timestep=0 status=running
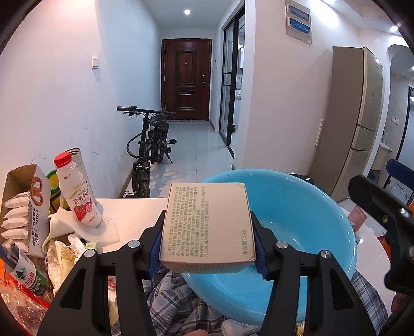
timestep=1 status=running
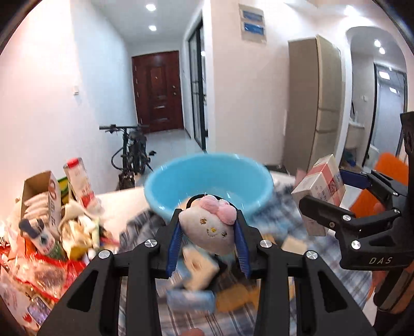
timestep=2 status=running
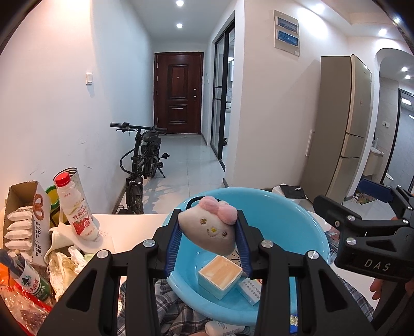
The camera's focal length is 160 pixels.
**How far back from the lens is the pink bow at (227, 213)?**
The depth at the pink bow at (227, 213) is 0.104 m.

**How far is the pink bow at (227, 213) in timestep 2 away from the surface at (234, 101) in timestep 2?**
The distance of the pink bow at (227, 213) in timestep 2 from the surface at (234, 101) in timestep 2 is about 1.548 m.

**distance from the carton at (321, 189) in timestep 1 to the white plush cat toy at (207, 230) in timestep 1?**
Between the carton at (321, 189) in timestep 1 and the white plush cat toy at (207, 230) in timestep 1, the distance is 0.114 m.

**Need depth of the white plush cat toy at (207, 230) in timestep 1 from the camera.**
The white plush cat toy at (207, 230) in timestep 1 has a depth from the camera of 0.098 m.

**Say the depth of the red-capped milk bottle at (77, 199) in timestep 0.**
The image puts the red-capped milk bottle at (77, 199) in timestep 0 at a depth of 0.250 m.

